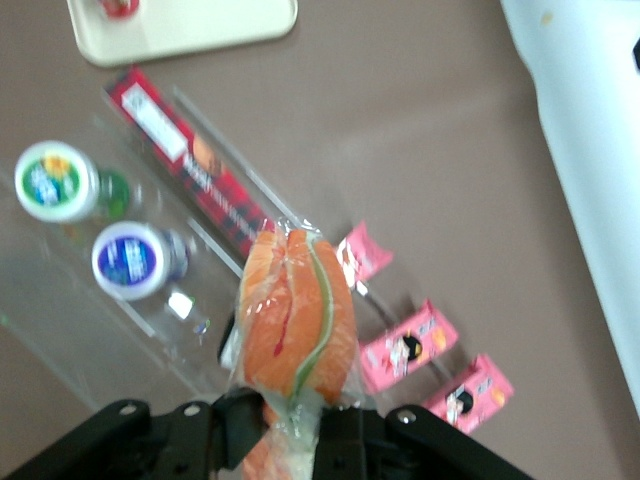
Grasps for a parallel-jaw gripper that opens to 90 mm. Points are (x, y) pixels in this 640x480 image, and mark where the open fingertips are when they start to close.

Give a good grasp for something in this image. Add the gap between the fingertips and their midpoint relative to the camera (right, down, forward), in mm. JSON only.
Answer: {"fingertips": [[60, 233], [88, 142]], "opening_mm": 80, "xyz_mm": [-211, -45, 323]}

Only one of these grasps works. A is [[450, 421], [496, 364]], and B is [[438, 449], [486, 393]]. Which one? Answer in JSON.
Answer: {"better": "A", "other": "finger_hits_object"}

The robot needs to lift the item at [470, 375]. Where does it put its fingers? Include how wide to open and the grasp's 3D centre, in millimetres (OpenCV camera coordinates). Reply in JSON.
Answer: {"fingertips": [[447, 419], [498, 366]], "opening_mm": 88, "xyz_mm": [178, 182, 458]}

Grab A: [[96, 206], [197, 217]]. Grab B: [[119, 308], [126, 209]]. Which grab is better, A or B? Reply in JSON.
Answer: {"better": "B", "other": "slips"}

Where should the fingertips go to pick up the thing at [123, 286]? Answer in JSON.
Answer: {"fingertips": [[139, 214], [146, 306]]}

